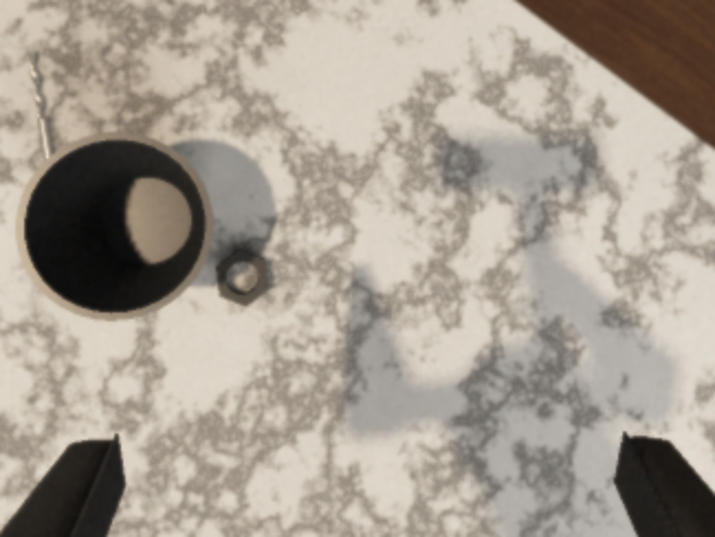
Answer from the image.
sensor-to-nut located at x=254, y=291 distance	37.6 centimetres
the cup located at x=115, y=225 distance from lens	37.1 centimetres
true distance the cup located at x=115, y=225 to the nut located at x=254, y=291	7.9 centimetres
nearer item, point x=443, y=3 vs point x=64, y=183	Point x=64, y=183
